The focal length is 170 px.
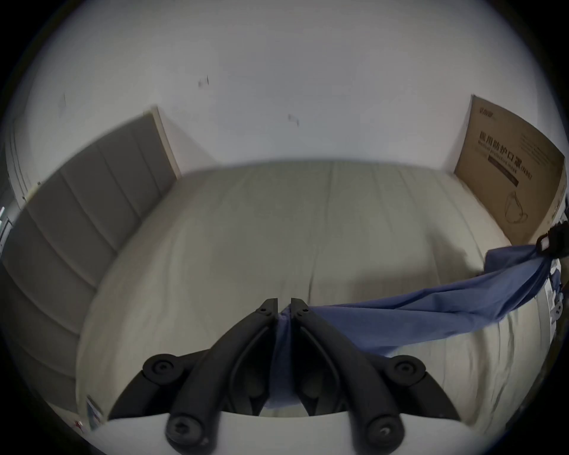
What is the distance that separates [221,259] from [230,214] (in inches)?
5.75

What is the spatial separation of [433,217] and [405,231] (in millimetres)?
148

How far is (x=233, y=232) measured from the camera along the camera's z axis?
382 mm

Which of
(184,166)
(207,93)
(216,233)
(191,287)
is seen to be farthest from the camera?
(184,166)

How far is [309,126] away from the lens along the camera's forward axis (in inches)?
22.68

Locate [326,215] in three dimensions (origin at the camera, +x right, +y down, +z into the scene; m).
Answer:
(0.101, -0.031, 0.398)

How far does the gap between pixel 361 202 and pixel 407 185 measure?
246 mm

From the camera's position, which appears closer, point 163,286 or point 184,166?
point 163,286

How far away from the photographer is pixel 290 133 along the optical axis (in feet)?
1.98

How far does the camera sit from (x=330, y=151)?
2.110 ft

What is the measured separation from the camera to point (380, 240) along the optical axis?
1.076 ft

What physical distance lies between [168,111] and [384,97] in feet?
2.95

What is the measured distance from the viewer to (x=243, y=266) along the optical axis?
1.028 feet

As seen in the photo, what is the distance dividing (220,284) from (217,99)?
659 millimetres

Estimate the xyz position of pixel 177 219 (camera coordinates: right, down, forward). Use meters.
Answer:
(-0.326, -0.025, 0.445)

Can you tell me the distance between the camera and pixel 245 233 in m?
0.38

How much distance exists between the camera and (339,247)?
1.074 feet

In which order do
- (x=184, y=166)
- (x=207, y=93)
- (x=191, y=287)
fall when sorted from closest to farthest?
(x=191, y=287) → (x=207, y=93) → (x=184, y=166)

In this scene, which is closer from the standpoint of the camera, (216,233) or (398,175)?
(216,233)

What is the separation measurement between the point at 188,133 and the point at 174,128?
0.08 meters

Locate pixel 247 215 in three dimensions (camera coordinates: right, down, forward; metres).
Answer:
(-0.094, -0.032, 0.421)

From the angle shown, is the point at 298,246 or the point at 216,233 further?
the point at 216,233

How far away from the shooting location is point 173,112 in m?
0.51
